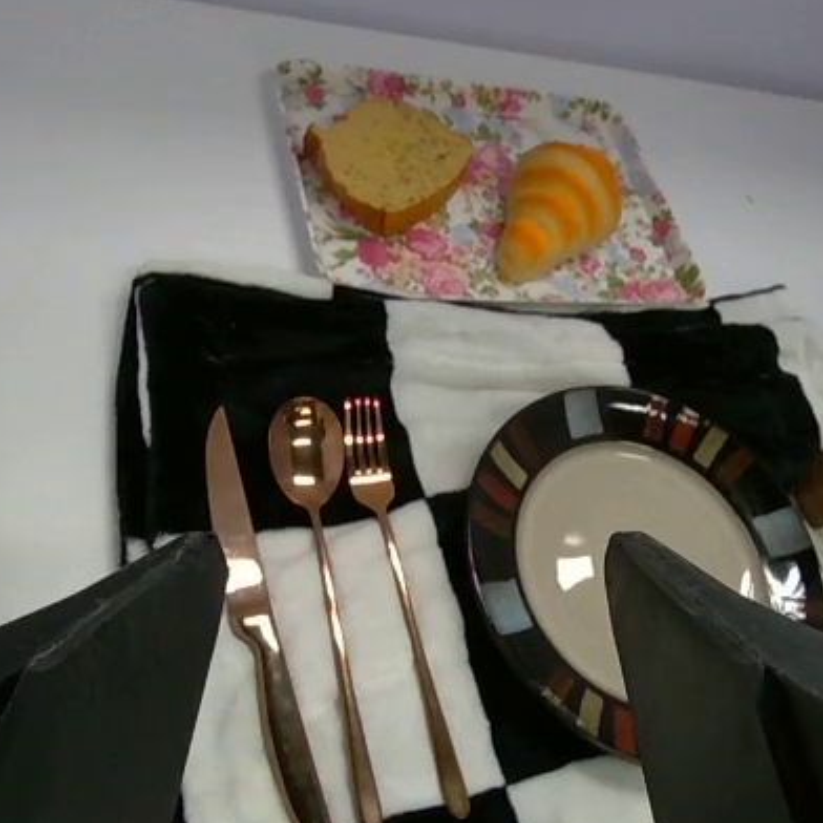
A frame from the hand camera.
Would tapping the croissant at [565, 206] from the right move it closer to the middle of the image? -> Yes.
Suppose the image were accidentally flipped left-to-right. On which side of centre would the croissant then be, right or left? -> Left.
